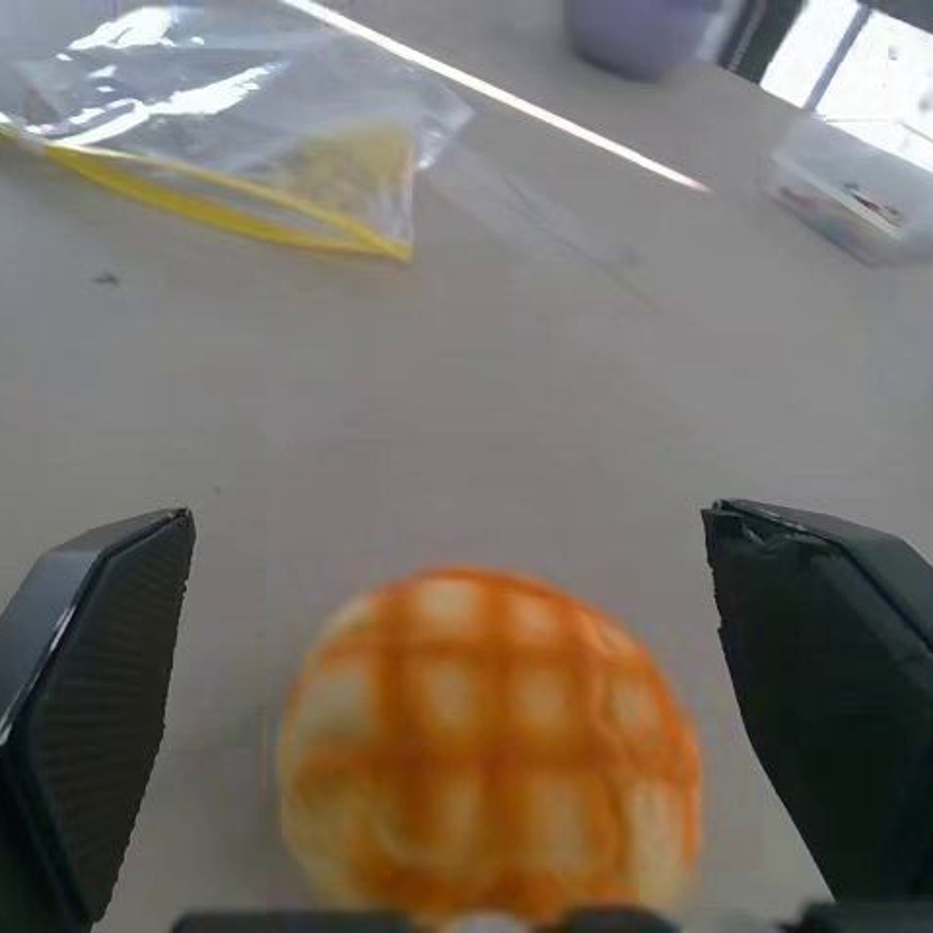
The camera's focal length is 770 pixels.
Operator: Which of the orange snack or the yellow strip could a straight wire from the camera reach only using the longer length?
Robot: the yellow strip
Operator: Trading the positions of the yellow strip and the orange snack, which of them, the orange snack or the yellow strip, moves to the right?
Robot: the yellow strip
Operator: If you subtract the horizontal image position of the orange snack from that of the yellow strip, measured from the left edge, is the result positive?
Robot: no
Operator: Tearing strips off a print of this image starting at its bottom, which of the yellow strip or the orange snack is torn away first?
Robot: the orange snack
Operator: A list sorted from nearest to farthest from the camera puts the yellow strip before the orange snack. Is that order wrong or correct?
Robot: wrong
Operator: If the image is read out row by row starting from the top, is the orange snack reached before the yellow strip?
Robot: no
